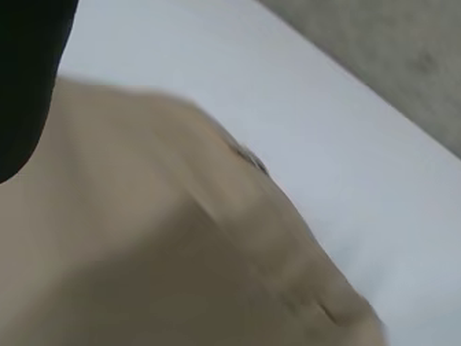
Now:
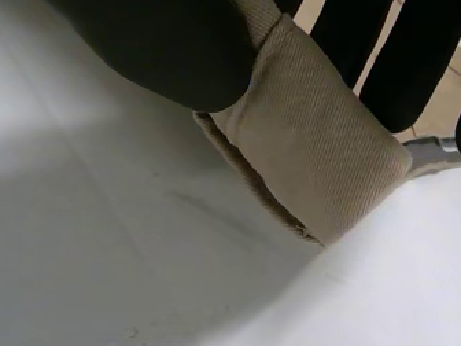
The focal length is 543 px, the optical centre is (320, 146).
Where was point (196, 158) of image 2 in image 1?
[106, 289]
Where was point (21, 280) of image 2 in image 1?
out of view
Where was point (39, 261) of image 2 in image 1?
out of view
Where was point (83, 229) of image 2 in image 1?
out of view
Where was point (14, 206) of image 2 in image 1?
out of view
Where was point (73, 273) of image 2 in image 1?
out of view
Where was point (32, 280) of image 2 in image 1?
out of view
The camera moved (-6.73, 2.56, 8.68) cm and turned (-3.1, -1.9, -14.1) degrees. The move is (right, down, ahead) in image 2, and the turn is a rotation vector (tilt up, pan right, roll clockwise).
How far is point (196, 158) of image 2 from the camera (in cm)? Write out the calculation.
Match in image 1: (106, 289)
Lens distortion: small
Corrected for the turn = (106, 289) rotated by (3.1, 1.9, 14.1) degrees = (104, 204)
Shift in x = 104 - 196 = -92 px
Pixels from centre = 104 - 320 = -216 px
Depth = (focal length * move right - pixels from centre * move ahead) / shift = (543 * (-6.73) - (-216) * 8.68) / (-92) = (-3654.39 - (-1874.88)) / (-92) = -1779.51 / (-92) = 19.3 cm
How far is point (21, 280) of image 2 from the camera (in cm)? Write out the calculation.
Match in image 1: out of view, so can't triangulate
Depth: about 13.2 cm
